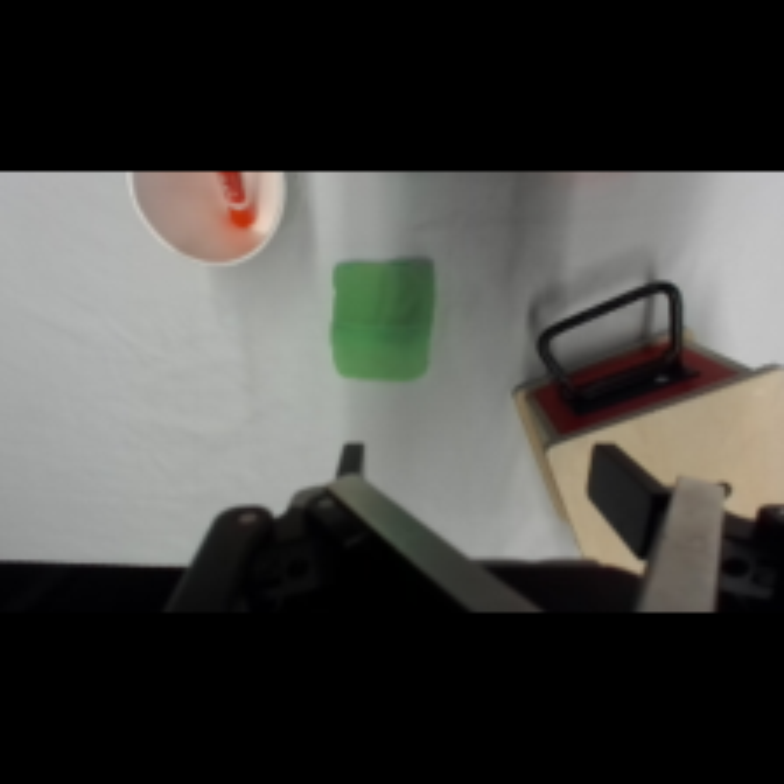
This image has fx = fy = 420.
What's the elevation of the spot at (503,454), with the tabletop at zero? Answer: around 0.000 meters
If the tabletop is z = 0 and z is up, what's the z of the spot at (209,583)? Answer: around 0.302 meters
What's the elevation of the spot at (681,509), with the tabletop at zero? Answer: around 0.278 meters
